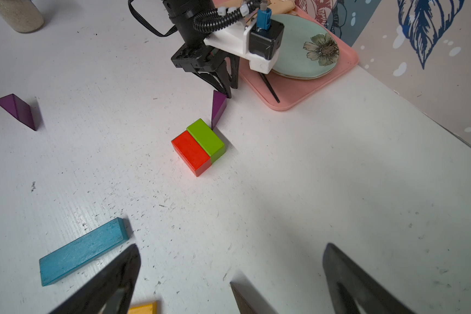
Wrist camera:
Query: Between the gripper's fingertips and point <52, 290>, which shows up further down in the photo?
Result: Point <52, 290> is further down in the photo.
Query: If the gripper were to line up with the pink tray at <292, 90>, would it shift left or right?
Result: For the pink tray at <292, 90>, it's right.
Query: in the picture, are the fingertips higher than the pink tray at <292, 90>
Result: No.
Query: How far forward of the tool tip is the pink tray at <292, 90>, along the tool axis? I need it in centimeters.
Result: I'd say 31.9 cm.
